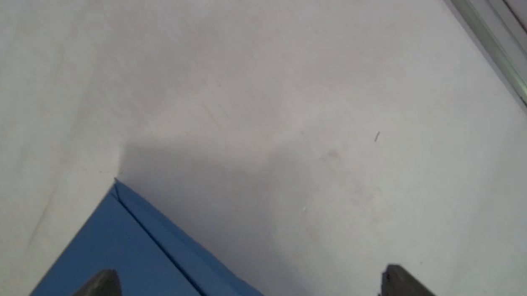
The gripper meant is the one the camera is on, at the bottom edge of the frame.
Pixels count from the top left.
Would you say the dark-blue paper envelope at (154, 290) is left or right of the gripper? left
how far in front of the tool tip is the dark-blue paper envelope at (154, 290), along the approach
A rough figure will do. approx. 4 cm
